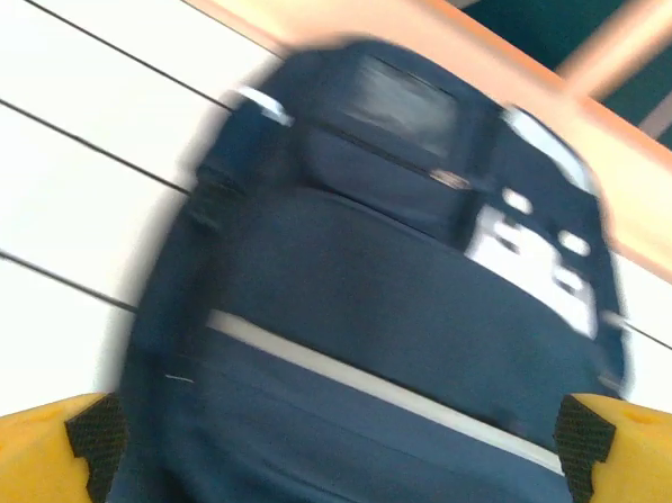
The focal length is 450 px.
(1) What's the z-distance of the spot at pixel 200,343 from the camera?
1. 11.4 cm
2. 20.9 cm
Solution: 2
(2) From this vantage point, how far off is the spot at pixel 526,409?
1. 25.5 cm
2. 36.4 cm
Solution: 1
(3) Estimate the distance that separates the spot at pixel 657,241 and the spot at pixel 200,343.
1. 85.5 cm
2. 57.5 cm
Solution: 2
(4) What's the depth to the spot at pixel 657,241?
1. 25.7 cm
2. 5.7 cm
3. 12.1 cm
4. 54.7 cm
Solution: 4
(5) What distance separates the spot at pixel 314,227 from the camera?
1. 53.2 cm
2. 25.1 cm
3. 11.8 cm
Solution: 2
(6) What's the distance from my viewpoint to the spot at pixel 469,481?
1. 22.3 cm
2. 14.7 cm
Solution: 1
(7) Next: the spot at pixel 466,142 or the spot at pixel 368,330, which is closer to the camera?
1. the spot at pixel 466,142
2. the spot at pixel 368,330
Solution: 2
